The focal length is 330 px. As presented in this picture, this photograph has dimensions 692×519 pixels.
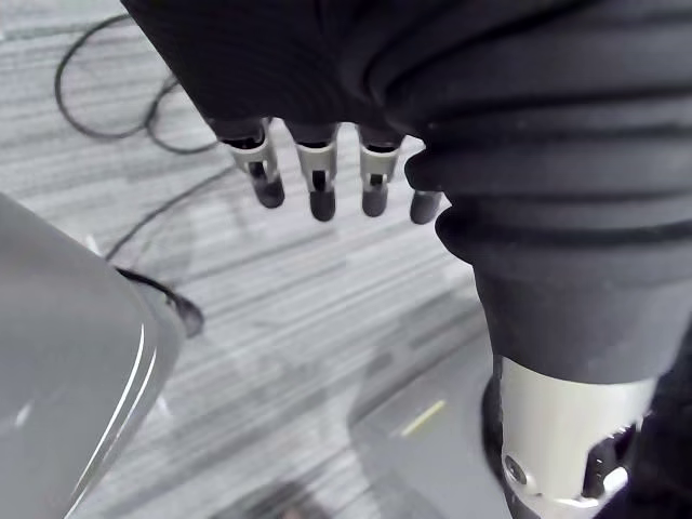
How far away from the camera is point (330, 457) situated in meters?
0.640

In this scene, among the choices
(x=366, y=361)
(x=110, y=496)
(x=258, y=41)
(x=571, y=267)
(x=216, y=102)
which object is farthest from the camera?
(x=366, y=361)

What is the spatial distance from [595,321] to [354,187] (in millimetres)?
691

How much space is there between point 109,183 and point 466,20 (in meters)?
0.648

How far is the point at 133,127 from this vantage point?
21.68 inches

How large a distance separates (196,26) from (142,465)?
647 mm

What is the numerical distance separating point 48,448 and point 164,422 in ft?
1.439

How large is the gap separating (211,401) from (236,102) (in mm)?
584

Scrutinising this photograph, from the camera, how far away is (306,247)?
0.658 meters

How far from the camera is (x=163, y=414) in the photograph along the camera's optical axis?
21.02 inches

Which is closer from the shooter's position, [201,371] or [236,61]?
[236,61]

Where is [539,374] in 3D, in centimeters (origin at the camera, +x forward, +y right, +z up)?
(6.1, 3.4, -1.9)

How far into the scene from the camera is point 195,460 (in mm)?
546

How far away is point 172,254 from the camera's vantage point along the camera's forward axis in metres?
0.558

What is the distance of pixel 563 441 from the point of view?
6.3 cm

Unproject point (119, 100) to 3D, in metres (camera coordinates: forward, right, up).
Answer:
(0.545, -0.395, 0.285)

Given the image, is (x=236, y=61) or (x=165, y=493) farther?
(x=165, y=493)

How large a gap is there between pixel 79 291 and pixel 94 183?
0.451 meters

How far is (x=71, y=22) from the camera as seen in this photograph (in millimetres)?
526

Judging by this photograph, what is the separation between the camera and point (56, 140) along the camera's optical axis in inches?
19.98

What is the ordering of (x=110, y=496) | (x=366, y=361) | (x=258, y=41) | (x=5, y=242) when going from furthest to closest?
(x=366, y=361) → (x=110, y=496) → (x=5, y=242) → (x=258, y=41)

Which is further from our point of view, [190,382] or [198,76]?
[190,382]

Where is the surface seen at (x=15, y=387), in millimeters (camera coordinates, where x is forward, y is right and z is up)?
(152, -160, -55)
